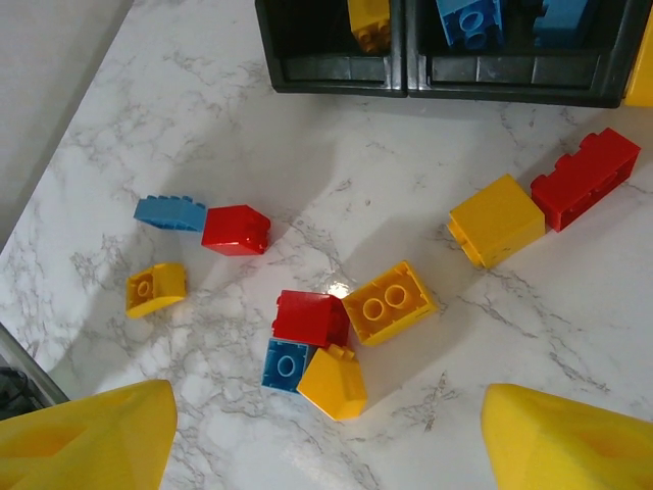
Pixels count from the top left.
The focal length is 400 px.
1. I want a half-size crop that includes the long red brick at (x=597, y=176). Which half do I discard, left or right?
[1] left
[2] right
[1] left
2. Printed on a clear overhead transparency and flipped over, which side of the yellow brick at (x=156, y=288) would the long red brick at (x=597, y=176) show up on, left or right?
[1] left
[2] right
[1] left
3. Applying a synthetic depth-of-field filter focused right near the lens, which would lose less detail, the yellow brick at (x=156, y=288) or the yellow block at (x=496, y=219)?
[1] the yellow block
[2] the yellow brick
[1] the yellow block
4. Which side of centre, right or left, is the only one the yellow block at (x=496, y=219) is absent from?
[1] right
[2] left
[2] left
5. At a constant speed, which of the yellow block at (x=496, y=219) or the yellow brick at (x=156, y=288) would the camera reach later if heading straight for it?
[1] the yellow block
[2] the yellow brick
[2] the yellow brick
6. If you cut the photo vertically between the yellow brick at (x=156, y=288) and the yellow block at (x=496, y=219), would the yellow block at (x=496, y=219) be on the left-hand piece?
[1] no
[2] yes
[1] no
